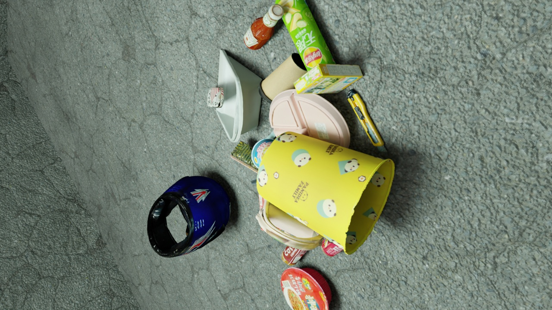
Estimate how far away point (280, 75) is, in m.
0.984
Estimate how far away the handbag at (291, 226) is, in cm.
98.7
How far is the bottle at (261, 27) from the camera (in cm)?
99.2
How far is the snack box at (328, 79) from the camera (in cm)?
89.5
